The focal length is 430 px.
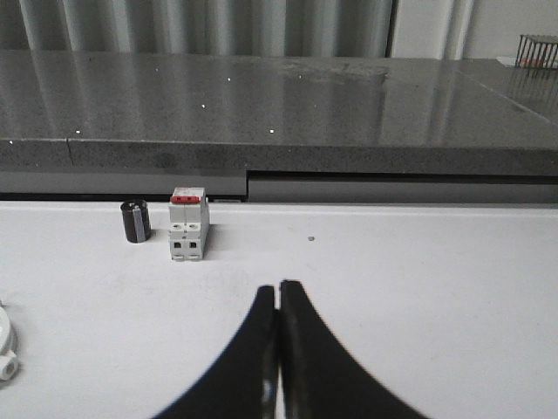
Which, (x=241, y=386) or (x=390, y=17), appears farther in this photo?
(x=390, y=17)

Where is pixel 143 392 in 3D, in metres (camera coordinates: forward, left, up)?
(0.345, 0.106, -0.154)

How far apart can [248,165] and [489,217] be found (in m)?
0.337

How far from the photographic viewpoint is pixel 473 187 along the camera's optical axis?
617 mm

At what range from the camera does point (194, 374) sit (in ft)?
1.183

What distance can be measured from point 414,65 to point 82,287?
2.838 ft

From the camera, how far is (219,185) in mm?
605

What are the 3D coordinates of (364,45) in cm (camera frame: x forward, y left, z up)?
(111.4, -22.6, 39.6)

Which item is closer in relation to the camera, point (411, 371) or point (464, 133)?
point (411, 371)

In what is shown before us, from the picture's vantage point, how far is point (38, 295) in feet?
1.437

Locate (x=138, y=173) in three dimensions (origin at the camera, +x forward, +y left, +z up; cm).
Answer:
(59.2, 19.0, 3.6)

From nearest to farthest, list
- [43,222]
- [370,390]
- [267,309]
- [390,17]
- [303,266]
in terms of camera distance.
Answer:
1. [370,390]
2. [267,309]
3. [303,266]
4. [43,222]
5. [390,17]

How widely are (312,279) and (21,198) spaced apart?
43.0 cm

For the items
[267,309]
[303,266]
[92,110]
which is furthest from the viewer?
[92,110]

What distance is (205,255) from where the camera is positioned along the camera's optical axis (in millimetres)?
502

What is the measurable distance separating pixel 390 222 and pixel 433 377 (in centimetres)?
24.5

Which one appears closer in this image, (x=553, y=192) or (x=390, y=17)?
(x=553, y=192)

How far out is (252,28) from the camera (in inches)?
43.77

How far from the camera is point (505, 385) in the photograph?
35.9 centimetres

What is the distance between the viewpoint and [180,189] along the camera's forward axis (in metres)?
0.501

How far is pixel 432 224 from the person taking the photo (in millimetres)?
573

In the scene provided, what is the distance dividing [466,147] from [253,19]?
0.735m
